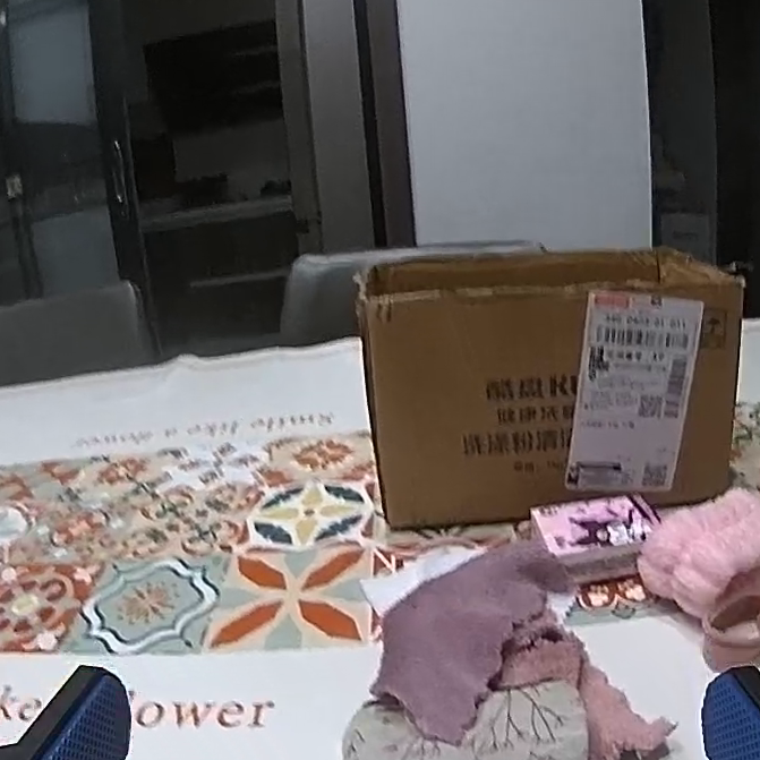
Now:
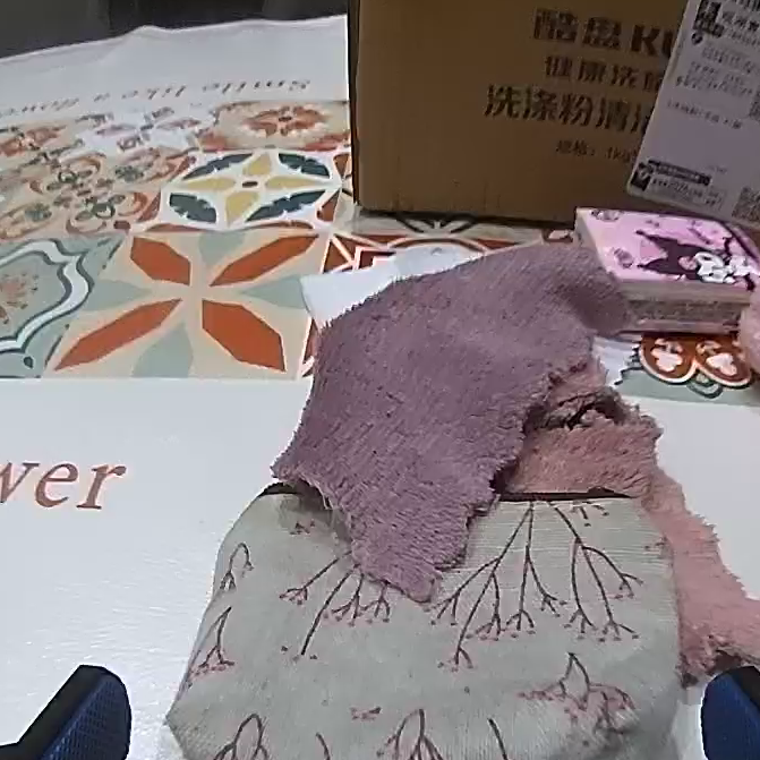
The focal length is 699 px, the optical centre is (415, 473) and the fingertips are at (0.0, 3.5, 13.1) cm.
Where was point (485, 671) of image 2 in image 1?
out of view
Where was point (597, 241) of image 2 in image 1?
[543, 532]
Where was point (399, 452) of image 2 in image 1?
[435, 673]
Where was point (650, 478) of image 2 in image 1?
[580, 670]
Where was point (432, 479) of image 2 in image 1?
[455, 685]
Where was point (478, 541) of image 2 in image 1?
[482, 713]
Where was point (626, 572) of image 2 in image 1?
[560, 715]
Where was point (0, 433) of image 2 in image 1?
[182, 686]
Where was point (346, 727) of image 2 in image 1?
out of view
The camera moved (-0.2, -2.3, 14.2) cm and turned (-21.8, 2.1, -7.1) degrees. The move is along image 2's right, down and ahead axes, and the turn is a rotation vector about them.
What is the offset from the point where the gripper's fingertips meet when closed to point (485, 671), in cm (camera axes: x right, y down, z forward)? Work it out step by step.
In image 1: out of view, so can't triangulate
Depth by eye ≈ 11.9 cm
Right of the camera = (x - centre x) × depth / focal length = (485 - 415) × 11.9 / 699 = 1.2 cm
Down from the camera = (y - centre y) × depth / focal length = (671 - 473) × 11.9 / 699 = 3.4 cm
Offset = (right, down, depth) - fingertips = (1.2, 3.4, 11.9) - (0.0, 3.5, 13.1) = (1.2, -0.1, -1.2) cm
If I closed now, would that point be between the fingertips? yes
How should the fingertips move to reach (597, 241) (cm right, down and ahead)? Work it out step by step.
In image 1: (543, 532)
Lens distortion: too large to triangulate
Depth by eye ≈ 23.1 cm
Right of the camera ≈ 6.4 cm
Down from the camera ≈ -8.2 cm
Offset = (right, down, depth) - fingertips = (6.4, -8.2, 23.1) - (0.0, 3.5, 13.1) = (6.4, -11.7, 10.0) cm
If I closed now, would that point be between the fingertips? no
